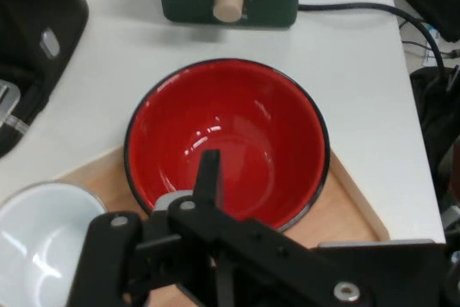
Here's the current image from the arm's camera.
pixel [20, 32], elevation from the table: 84 mm.
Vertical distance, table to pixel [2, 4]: 116 mm.
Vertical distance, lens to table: 426 mm.
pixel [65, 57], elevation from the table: 15 mm.
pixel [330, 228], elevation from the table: 0 mm.
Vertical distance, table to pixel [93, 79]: 0 mm.
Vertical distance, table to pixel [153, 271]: 292 mm.
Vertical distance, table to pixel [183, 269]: 287 mm.
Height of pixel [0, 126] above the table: 22 mm.
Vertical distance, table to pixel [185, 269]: 287 mm.
